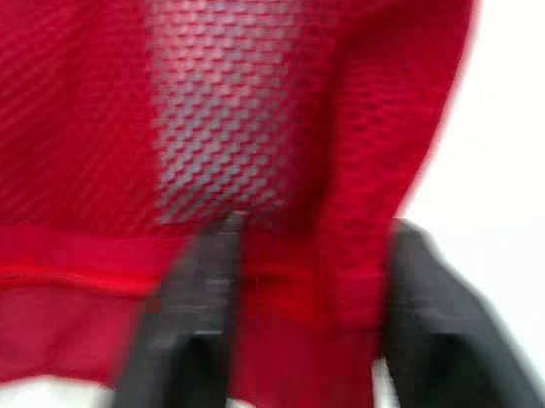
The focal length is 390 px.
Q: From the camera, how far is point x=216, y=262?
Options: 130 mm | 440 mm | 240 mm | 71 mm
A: 71 mm
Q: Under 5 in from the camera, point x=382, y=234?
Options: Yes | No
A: Yes
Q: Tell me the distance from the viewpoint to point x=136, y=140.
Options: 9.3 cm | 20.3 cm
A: 9.3 cm
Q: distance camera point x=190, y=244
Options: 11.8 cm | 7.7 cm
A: 7.7 cm
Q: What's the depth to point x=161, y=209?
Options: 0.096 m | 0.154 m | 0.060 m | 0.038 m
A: 0.096 m
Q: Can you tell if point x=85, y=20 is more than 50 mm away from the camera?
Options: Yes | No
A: Yes
